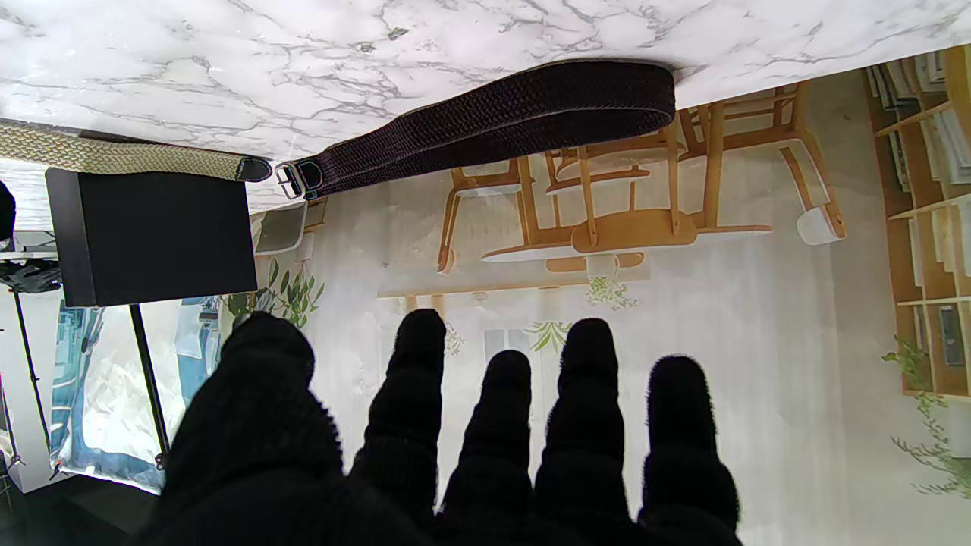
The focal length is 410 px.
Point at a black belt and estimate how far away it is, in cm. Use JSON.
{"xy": [571, 103], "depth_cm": 29.1}
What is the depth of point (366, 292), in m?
0.827
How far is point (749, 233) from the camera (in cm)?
58.1
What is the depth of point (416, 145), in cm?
36.4
